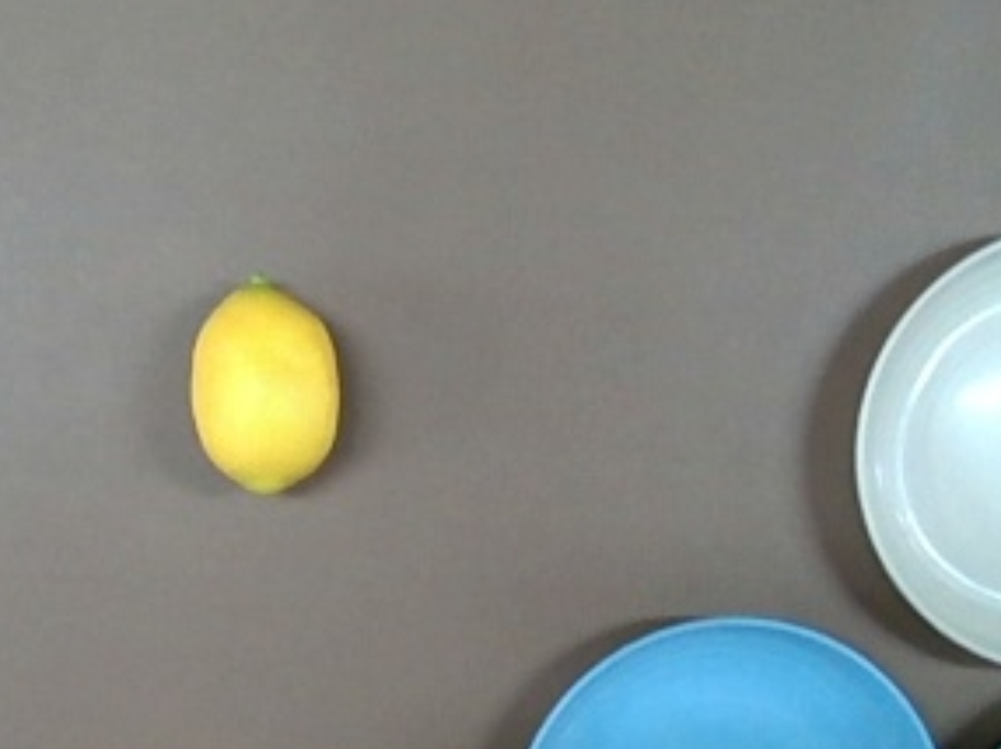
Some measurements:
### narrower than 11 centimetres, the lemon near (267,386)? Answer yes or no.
yes

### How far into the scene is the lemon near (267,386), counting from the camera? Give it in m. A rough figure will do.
It's about 0.56 metres away.

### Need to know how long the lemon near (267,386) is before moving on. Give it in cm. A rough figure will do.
Maybe 9 centimetres.

